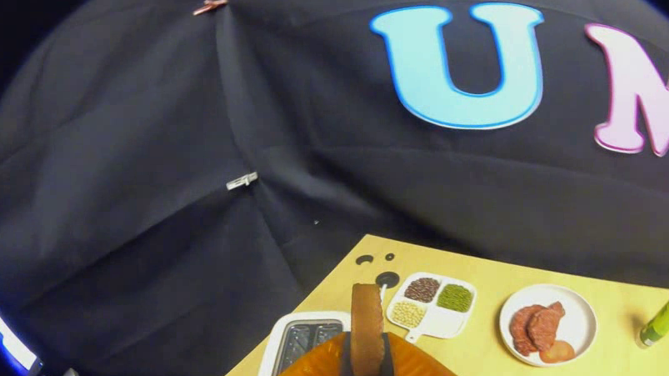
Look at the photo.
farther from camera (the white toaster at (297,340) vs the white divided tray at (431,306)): the white divided tray
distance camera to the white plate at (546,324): 30.7 cm
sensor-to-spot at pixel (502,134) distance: 45.7 cm
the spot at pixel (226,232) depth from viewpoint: 80.6 cm
